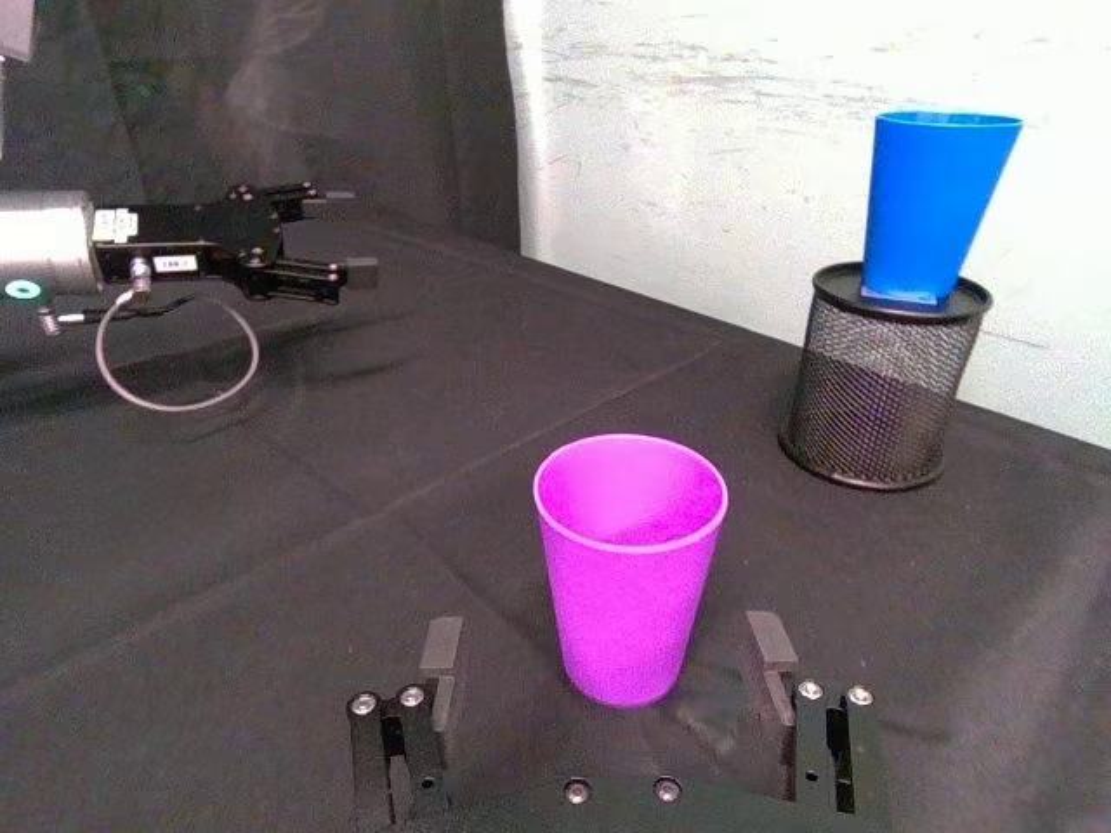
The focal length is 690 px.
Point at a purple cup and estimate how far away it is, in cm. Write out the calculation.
Pixel: (631, 504)
Edge pixels: (576, 684), (647, 436)
Apparent size = sqrt((647 - 576)^2 + (684 - 436)^2) = 258 px
Real size: about 9.4 cm
Depth = focal length * real size / apparent size = 690 * 9.4 / 258 = 25.1 cm
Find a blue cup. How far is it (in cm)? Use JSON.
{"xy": [940, 163], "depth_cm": 30.3}
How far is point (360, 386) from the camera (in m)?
0.469
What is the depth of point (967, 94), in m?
0.605
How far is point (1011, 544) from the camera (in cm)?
32.1
